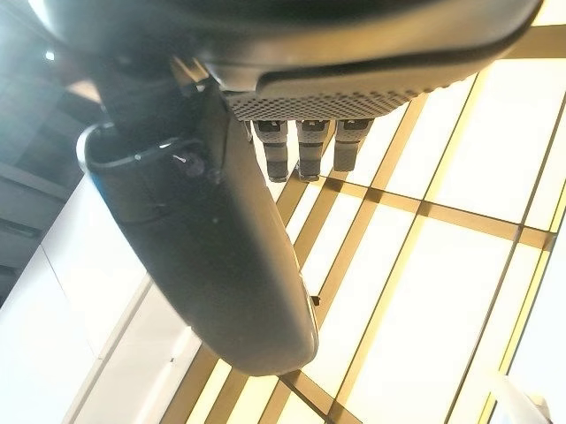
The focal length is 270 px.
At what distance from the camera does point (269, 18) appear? 4.6 centimeters
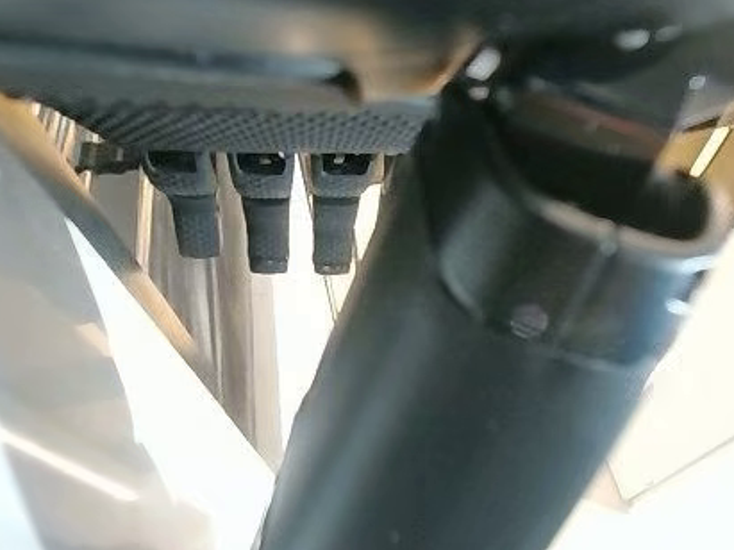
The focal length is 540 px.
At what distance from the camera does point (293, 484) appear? 6.9 centimeters
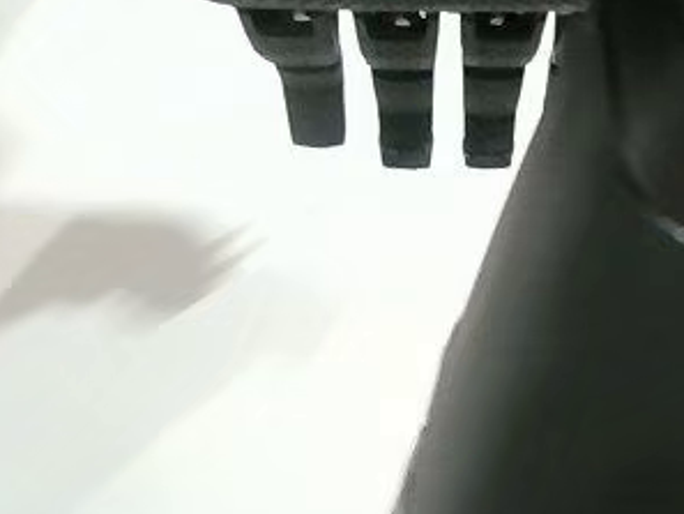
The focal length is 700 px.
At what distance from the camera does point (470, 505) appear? 7.4 centimeters
